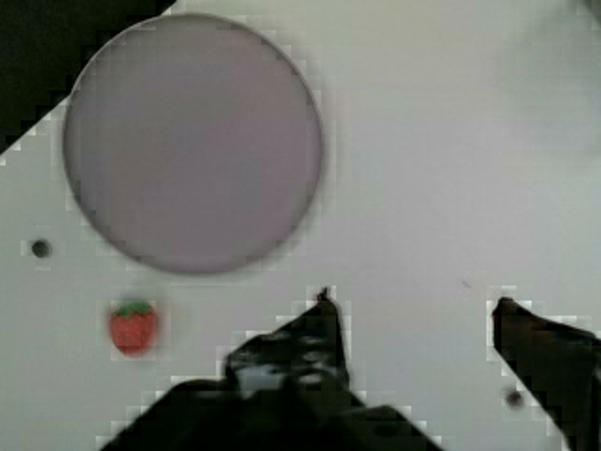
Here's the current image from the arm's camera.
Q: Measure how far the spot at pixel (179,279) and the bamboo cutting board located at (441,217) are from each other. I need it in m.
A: I can't find the bamboo cutting board in this picture.
